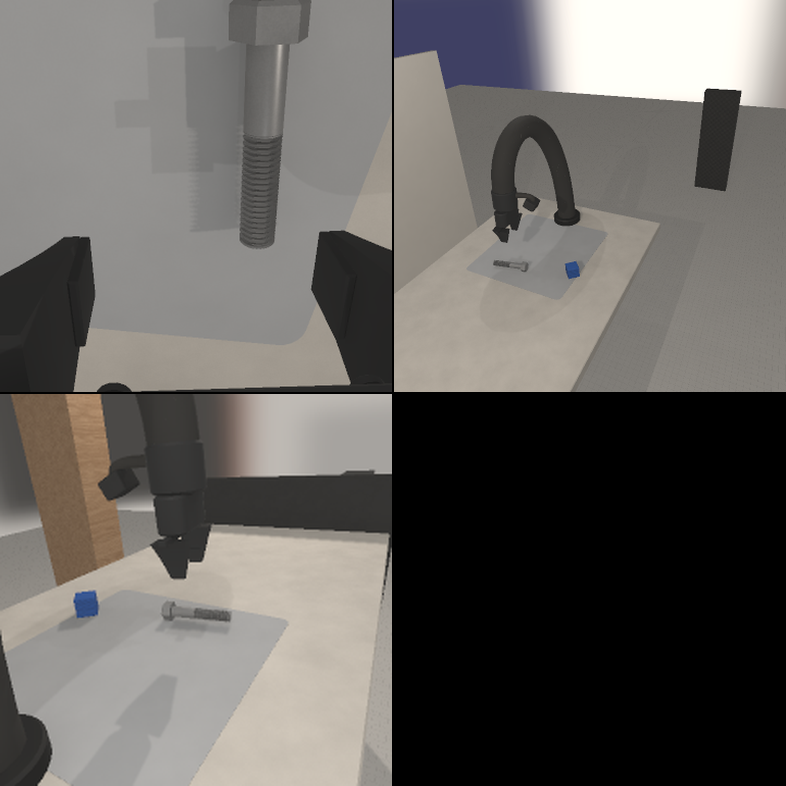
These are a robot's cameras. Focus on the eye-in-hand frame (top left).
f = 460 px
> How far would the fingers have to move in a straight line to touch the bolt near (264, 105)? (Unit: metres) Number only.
0.079
